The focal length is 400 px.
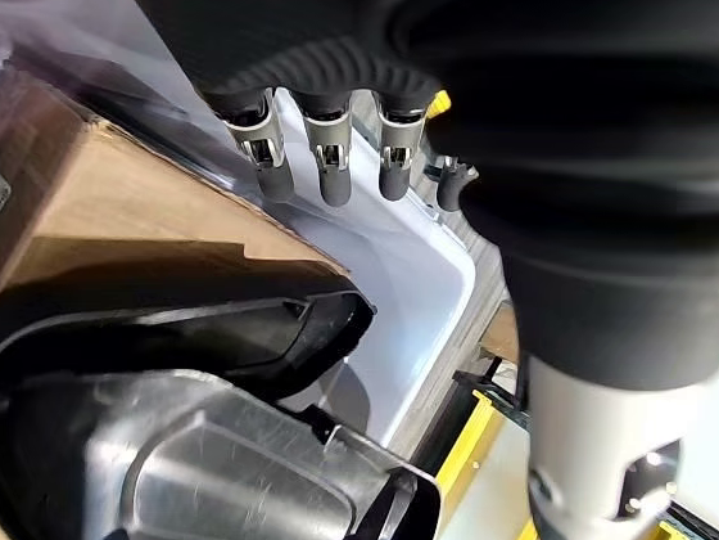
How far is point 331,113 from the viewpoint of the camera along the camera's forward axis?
0.139m

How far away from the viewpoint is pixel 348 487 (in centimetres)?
24.7

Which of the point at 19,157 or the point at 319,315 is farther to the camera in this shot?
the point at 319,315

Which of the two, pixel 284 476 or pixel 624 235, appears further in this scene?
pixel 284 476

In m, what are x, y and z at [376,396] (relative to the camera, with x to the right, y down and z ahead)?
(0.017, 0.129, 0.405)

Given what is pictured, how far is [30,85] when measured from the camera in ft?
0.769

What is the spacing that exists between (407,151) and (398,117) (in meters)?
0.022

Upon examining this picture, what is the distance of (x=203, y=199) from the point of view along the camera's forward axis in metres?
0.247

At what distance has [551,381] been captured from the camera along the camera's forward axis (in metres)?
0.066

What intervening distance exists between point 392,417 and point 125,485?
26.4 cm

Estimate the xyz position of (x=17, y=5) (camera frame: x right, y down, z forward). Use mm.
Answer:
(-180, -139, 211)

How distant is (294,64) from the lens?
80 millimetres

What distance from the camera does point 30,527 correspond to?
0.539 ft

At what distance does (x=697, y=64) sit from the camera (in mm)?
42

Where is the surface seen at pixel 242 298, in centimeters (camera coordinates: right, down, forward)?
(-7.2, 1.8, 24.5)

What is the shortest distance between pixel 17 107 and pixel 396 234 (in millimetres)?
270

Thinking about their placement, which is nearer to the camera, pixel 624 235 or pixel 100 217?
pixel 624 235

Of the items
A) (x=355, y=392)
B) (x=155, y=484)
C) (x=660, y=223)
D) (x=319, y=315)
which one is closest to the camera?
(x=660, y=223)

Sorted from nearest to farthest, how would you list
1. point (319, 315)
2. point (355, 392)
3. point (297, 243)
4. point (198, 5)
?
point (198, 5)
point (297, 243)
point (319, 315)
point (355, 392)

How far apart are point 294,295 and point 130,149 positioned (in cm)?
13.0

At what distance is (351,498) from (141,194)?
0.717ft

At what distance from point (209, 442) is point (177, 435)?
0.016 m

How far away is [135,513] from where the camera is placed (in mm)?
174
